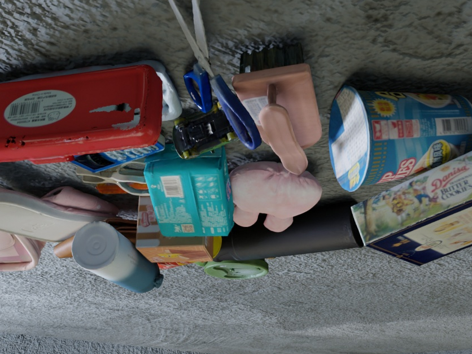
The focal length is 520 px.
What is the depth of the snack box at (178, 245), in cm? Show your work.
Edge pixels: (138, 203), (219, 250)
Physical size across the view ~ 13.1 cm
Apparent size = sqrt((219 - 138)**2 + (250 - 203)**2) = 94 px
Distance from the camera = focal length * physical size / apparent size = 520 * 13.1 / 94 = 72.5 cm
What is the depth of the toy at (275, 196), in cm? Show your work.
Edge pixels: (232, 193), (322, 193)
Physical size across the view ~ 11.8 cm
Apparent size = 322 - 232 = 90 px
Distance from the camera = focal length * physical size / apparent size = 520 * 11.8 / 90 = 68.2 cm
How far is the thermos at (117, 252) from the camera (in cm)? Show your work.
Edge pixels: (77, 231), (151, 289)
Physical size across the view ~ 13.5 cm
Apparent size = sqrt((151 - 77)**2 + (289 - 231)**2) = 94 px
Distance from the camera = focal length * physical size / apparent size = 520 * 13.5 / 94 = 74.7 cm
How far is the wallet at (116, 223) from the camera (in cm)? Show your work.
Edge pixels: (54, 247), (136, 230)
Physical size across the view ~ 12.9 cm
Apparent size = sqrt((136 - 54)**2 + (247 - 230)**2) = 84 px
Distance from the camera = focal length * physical size / apparent size = 520 * 12.9 / 84 = 79.9 cm
